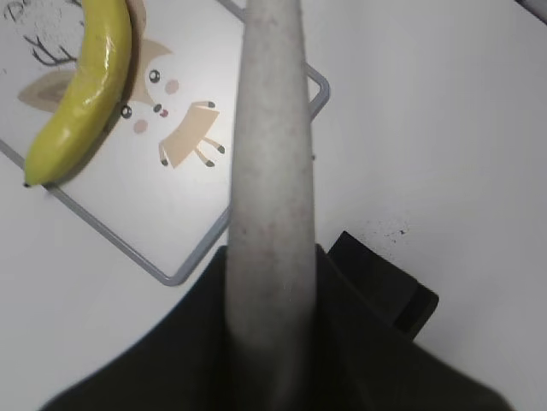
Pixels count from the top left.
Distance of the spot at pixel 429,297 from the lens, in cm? 24.8cm.
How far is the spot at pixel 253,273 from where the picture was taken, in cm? 8.1cm.
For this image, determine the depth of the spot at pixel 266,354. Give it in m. 0.081m.
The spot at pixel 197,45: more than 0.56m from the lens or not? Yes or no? No.
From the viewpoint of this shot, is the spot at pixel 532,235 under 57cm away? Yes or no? Yes.
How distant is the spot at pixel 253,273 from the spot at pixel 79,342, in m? 0.358m.
